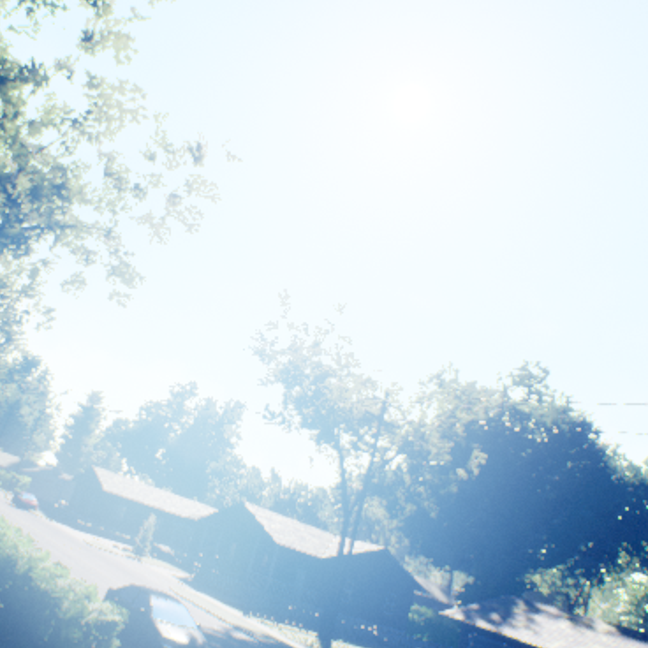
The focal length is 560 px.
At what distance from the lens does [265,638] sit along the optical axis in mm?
25326

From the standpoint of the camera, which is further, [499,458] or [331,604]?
[499,458]

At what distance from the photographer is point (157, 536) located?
62.3 metres

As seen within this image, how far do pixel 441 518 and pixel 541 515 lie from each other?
9.25m

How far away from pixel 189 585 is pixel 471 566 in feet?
125

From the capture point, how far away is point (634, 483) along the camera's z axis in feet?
184

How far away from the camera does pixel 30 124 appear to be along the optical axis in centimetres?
2269

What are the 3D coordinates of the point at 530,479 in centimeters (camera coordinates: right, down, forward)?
(1969, 1551, 5778)

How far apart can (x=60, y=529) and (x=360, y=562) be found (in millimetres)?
26367

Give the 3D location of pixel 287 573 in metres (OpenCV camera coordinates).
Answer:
(-3.16, 20.15, 44.47)

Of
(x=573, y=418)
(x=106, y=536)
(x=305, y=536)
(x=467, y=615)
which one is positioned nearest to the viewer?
(x=467, y=615)

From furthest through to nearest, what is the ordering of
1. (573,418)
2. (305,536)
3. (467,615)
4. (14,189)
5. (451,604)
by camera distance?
1. (451,604)
2. (573,418)
3. (305,536)
4. (467,615)
5. (14,189)

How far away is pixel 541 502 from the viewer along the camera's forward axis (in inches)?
2218

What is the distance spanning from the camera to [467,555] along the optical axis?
194ft

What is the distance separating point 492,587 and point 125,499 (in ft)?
129

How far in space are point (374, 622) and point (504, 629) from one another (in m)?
16.6

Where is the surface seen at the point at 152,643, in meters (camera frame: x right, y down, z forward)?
(-4.69, 8.68, 14.41)

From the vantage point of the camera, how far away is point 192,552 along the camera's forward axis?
181 ft

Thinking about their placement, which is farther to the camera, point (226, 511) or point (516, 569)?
point (516, 569)

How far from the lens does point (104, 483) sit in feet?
195

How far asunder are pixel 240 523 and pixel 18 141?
32788 mm

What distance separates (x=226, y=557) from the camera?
50849 millimetres
